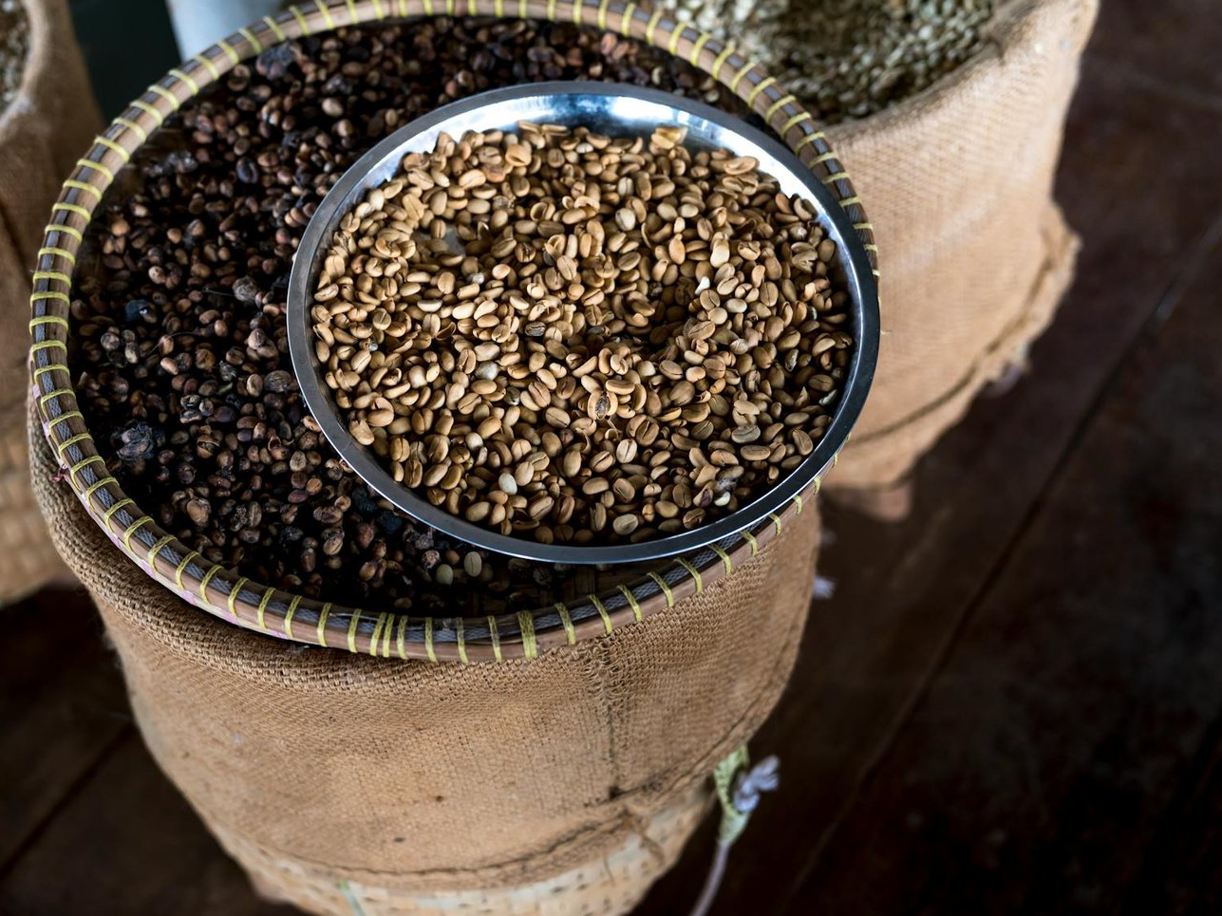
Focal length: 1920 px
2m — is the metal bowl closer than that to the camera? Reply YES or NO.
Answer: YES.
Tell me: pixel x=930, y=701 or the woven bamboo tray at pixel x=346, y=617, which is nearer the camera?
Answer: woven bamboo tray at pixel x=346, y=617
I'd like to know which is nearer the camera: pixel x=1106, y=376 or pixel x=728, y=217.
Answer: pixel x=728, y=217
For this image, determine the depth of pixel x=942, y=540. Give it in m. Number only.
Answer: 1.46
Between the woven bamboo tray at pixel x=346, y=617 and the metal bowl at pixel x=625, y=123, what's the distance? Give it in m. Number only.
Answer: 0.33
